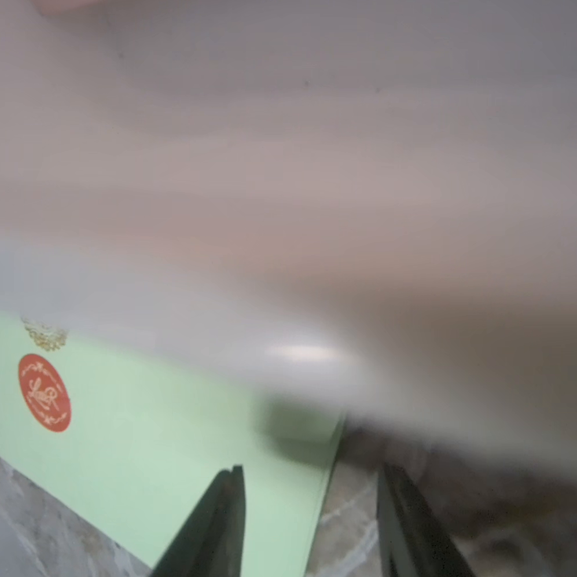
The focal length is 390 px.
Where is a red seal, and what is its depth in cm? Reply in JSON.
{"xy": [40, 380], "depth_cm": 14.8}
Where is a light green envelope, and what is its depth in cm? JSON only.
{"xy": [164, 423], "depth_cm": 12.5}
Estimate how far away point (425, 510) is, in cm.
7.7
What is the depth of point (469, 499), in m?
0.087
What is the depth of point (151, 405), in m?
0.125
